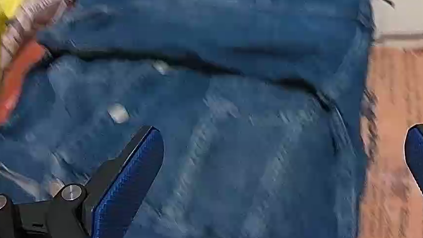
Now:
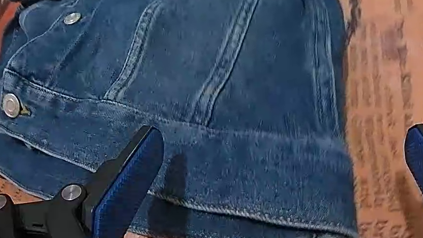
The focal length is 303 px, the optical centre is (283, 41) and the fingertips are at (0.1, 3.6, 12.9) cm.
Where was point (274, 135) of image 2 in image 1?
out of view
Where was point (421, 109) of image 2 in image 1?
out of view
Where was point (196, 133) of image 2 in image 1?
out of view
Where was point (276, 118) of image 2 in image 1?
out of view
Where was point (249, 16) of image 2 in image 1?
[288, 152]
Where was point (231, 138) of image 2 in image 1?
out of view
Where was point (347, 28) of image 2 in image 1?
[366, 166]
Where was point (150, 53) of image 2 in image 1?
[202, 174]
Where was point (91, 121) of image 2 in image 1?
[152, 234]
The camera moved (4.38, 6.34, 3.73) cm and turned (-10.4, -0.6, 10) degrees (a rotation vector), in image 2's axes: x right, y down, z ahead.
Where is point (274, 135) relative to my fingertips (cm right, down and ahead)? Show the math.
In image 1: out of view, so can't triangulate
Depth ≈ 14.2 cm
Right of the camera ≈ -0.4 cm
Down from the camera ≈ 4.6 cm
From the fingertips = (right, down, depth) − fingertips = (-0.4, 4.6, 14.2) − (0.1, 3.6, 12.9) = (-0.5, 1.0, 1.3) cm
Between the fingers? maybe
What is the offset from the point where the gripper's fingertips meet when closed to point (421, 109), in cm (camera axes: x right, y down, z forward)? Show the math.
In image 1: out of view, so can't triangulate
Depth ≈ 19.3 cm
Right of the camera ≈ 9.6 cm
Down from the camera ≈ 4.8 cm
From the fingertips = (right, down, depth) − fingertips = (9.6, 4.8, 19.3) − (0.1, 3.6, 12.9) = (9.5, 1.2, 6.4) cm
Between the fingers? no
